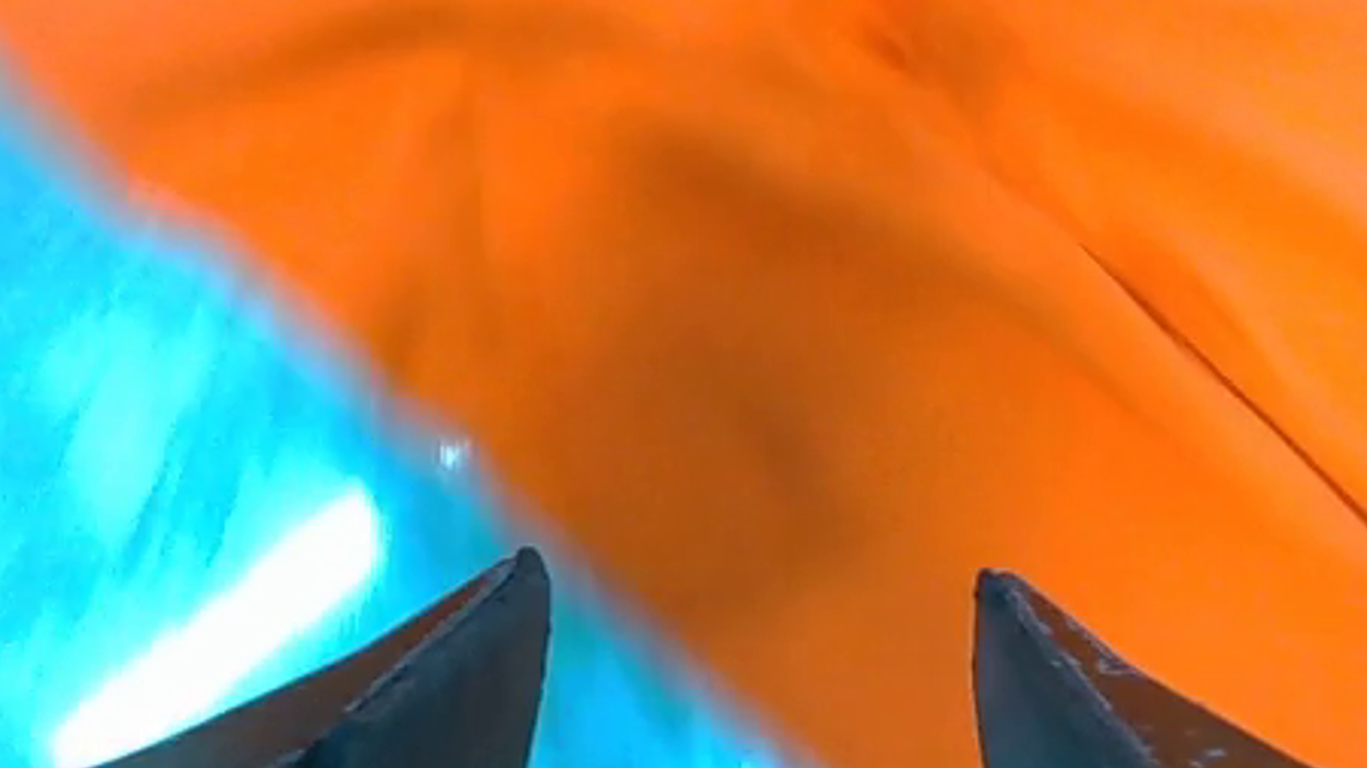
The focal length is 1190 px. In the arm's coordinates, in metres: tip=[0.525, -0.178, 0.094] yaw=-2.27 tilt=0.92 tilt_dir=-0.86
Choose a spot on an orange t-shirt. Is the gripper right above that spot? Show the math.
Orange t-shirt: at (900, 156)
Where the gripper would land: (694, 557)
Gap right in the picture ≈ 0.036 m
Gap up in the picture ≈ 0.075 m
Picture right, in the arm's axes = (cos(yaw), sin(yaw)) = (cos(-2.27), sin(-2.27)) = (-0.644, -0.765)
Picture up, in the arm's axes = (-sin(yaw), cos(yaw)) = (0.765, -0.644)
Move = gap right × picture right + gap up × picture up = 0.036 × (-0.644, -0.765) + 0.075 × (0.765, -0.644) = (0.034, -0.076) m
Target = tip + move = (0.525, -0.178) + (0.034, -0.076) = (0.559, -0.254) m
Distance to move = √(0.034² + (-0.076)²) = 0.083 m
Lined up (within 0.02 m)? 0.083 ≥ 0.02, so no
